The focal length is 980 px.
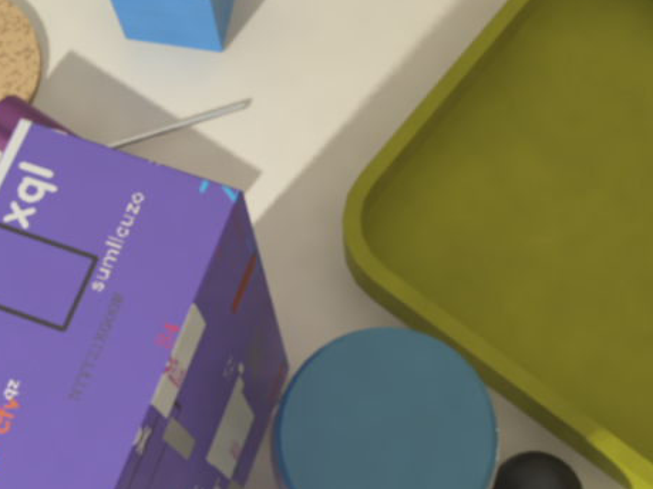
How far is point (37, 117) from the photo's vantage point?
0.459m

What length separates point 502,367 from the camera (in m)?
0.409

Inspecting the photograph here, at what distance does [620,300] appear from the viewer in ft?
1.458

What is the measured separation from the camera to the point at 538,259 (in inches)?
17.80

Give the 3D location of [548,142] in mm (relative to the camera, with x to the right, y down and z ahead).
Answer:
(107, -49, 472)

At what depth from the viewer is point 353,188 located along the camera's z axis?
17.26 inches

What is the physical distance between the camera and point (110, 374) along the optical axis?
23.5 centimetres

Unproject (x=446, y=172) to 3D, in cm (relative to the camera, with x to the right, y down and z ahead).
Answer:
(5.7, -3.4, 46.8)

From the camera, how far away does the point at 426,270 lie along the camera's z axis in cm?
45.1

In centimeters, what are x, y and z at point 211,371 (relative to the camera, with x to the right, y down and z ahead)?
(-3.3, 3.7, 28.3)

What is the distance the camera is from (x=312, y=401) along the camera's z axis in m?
0.289

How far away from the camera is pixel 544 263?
45.1cm
